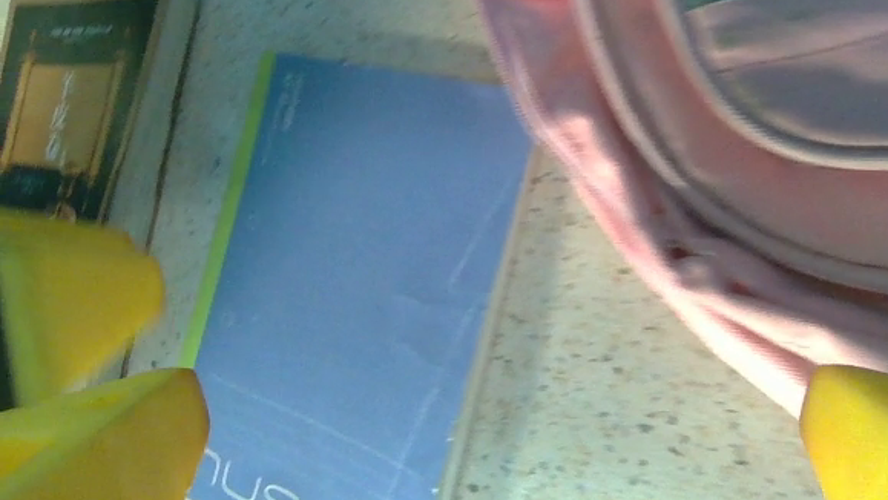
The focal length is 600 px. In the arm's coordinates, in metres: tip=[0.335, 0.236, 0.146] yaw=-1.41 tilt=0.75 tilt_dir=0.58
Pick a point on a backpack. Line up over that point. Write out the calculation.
Backpack: pixel (736, 32)
Where the gripper would land: (634, 345)
Error right in the picture ≈ 0.041 m
Error up in the picture ≈ 0.079 m
Picture right, in the arm's axes = (cos(yaw), sin(yaw)) = (cos(-1.41), sin(-1.41)) = (0.160, -0.987)
Picture up, in the arm's axes = (-sin(yaw), cos(yaw)) = (0.987, 0.160)
Move = error right * picture right + error up * picture up = 0.041 * (0.160, -0.987) + 0.079 * (0.987, 0.160) = (0.085, -0.028) m
Goal = tip + move = (0.335, 0.236) + (0.085, -0.028) = (0.420, 0.208) m
Length of the move = sqrt(0.085^2 + (-0.028)^2) = 0.089 m
Lined up before moving (within 0.02 m)? 0.089 >= 0.02, so no
